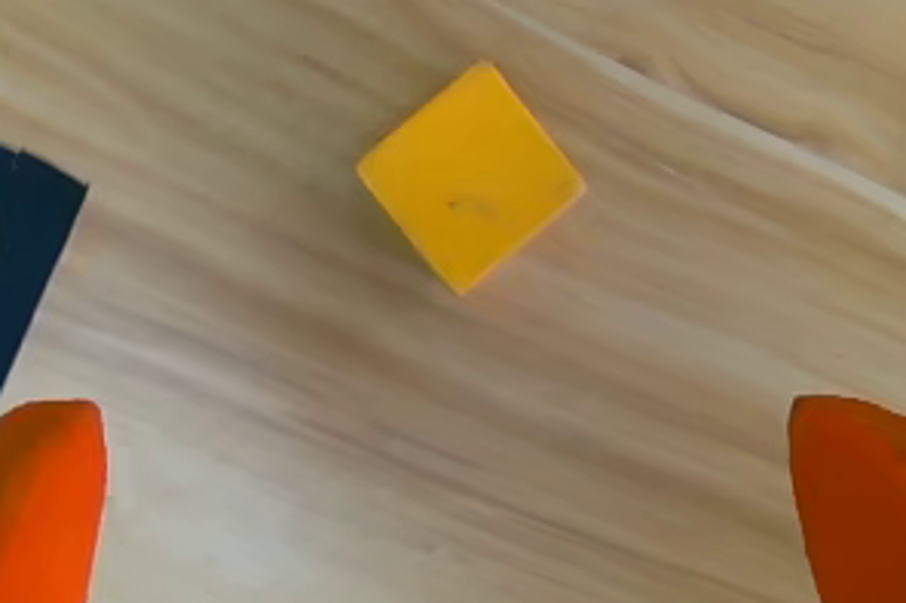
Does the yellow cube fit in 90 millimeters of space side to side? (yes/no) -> yes
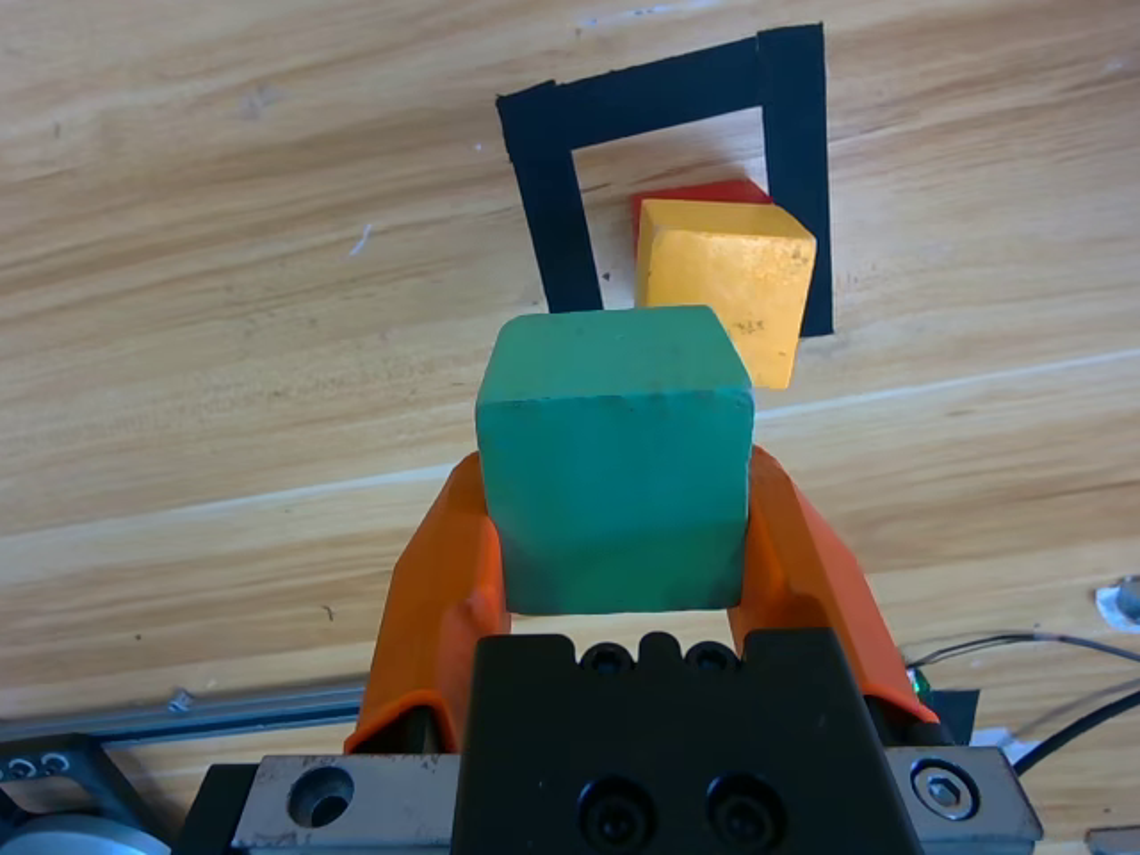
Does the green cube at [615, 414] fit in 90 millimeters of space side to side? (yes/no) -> yes
